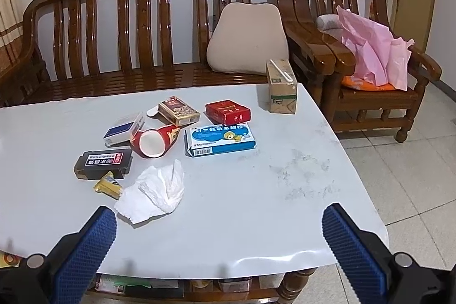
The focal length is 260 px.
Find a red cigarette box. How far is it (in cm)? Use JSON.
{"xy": [226, 113], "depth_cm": 46.1}
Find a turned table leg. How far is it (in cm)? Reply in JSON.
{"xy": [293, 283], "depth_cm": 46.4}
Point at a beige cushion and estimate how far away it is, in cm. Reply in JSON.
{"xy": [249, 34], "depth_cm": 116.7}
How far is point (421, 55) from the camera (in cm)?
92.5
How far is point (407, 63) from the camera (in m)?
0.973
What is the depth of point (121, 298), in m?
0.529
